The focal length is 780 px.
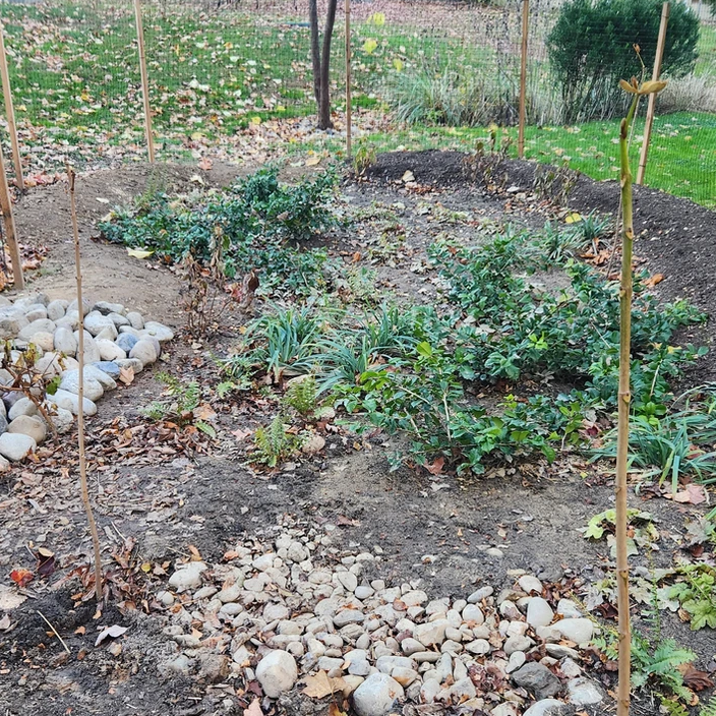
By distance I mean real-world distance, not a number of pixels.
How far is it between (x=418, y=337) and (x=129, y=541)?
7.49 ft

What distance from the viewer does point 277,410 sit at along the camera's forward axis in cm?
431

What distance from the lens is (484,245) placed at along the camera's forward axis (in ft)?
17.6

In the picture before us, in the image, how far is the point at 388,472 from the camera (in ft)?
12.0

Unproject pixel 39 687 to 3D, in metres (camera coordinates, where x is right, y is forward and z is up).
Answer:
(-1.02, 2.46, -1.05)

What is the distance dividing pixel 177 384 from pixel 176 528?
133 cm

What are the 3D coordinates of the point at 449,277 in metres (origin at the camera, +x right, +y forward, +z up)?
(0.64, 5.56, 0.57)

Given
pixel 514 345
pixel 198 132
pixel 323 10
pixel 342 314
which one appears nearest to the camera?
pixel 514 345

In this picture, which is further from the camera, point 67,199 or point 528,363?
point 67,199

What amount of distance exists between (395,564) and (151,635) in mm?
962

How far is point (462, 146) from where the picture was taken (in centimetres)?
1010

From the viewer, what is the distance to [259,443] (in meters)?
3.77

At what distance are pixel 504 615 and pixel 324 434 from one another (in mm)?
1504

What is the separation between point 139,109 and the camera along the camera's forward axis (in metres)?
12.0

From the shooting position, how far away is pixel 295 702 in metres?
2.40

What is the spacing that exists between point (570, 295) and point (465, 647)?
3.20 m

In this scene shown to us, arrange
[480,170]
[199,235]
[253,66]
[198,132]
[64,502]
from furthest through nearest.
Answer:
[253,66] > [198,132] > [480,170] > [199,235] > [64,502]

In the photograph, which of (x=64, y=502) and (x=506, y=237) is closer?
(x=64, y=502)

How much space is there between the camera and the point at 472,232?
714 cm

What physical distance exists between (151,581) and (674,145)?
9.14 meters

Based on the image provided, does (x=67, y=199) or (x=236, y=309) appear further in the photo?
(x=67, y=199)

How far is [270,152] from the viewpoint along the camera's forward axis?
1075 cm

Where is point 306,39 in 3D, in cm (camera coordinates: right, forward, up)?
(-96, 1515, 598)
